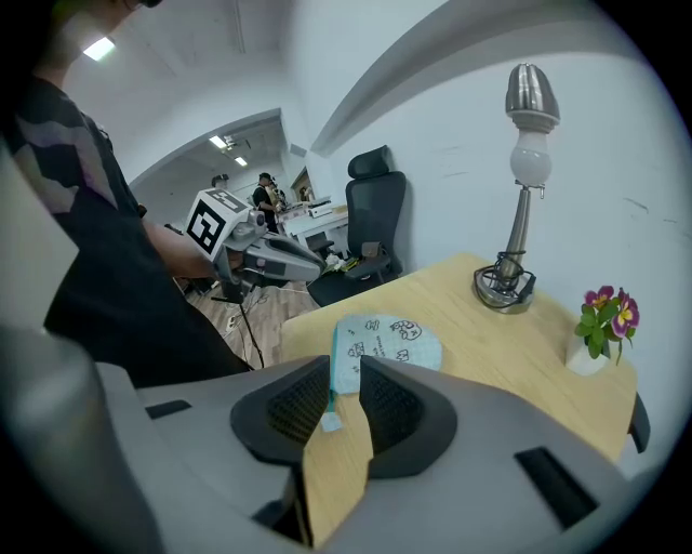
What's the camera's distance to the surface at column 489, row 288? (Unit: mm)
Maybe 295 millimeters.

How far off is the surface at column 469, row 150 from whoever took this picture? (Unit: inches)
16.1 inches.

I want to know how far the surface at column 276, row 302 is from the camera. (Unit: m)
About 1.825 meters from the camera.

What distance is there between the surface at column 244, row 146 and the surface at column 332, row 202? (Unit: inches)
About 150.1 inches, straight-line.

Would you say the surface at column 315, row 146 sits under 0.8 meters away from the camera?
No.

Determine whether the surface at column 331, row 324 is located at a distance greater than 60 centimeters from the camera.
No.

